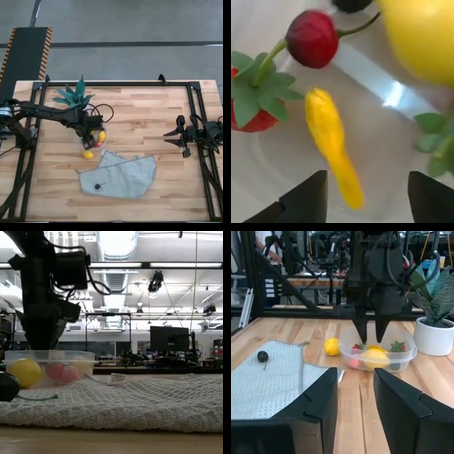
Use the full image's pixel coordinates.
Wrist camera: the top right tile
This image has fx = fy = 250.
Input: Before I do anything, I need to know how wide the red cherry at 312,38 is. I need it in inches. Tell me briefly.
Output: Just about 0.8in.
Input: What is the distance between the red cherry at 312,38 and the yellow lemon at 450,38, measured point to point (inches)? Tell me briefly.
Output: Roughly 2.1in.
Input: What depth would a depth sensor at the camera report for the red cherry at 312,38 (inches)? Tell me briefly.
Output: The red cherry at 312,38 sits about 4.0in away.
